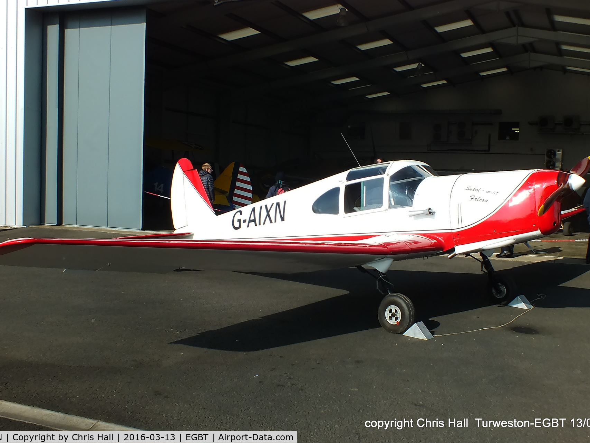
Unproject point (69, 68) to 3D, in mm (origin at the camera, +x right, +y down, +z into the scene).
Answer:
(-6963, -4715, 15099)

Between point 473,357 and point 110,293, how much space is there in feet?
15.8

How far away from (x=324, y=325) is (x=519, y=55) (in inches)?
1131

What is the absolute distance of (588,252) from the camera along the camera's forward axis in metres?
9.47

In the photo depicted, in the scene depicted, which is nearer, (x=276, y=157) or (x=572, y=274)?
(x=572, y=274)

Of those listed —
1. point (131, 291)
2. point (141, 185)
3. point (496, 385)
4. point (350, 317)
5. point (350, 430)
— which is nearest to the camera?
point (350, 430)

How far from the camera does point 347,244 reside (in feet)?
16.6

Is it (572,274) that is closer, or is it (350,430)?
(350,430)

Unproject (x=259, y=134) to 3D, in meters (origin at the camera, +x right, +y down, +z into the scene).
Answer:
(-2.51, -6.04, 33.99)

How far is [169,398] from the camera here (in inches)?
137

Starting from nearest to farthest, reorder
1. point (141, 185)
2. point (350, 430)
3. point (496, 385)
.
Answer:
point (350, 430), point (496, 385), point (141, 185)

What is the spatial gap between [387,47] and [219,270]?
2169 centimetres

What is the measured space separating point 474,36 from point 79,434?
81.2 ft

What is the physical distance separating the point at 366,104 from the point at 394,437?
35.3 metres

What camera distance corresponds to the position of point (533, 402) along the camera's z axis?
3.44m

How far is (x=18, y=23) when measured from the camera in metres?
14.5

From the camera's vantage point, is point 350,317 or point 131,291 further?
point 131,291

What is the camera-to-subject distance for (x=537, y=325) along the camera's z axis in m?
5.34

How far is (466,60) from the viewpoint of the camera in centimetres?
2847

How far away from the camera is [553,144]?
1278 inches

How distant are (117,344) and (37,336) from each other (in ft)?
2.96

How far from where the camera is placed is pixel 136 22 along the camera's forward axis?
14.3 m

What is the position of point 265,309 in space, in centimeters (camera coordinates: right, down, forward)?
(-37, 109, 604)
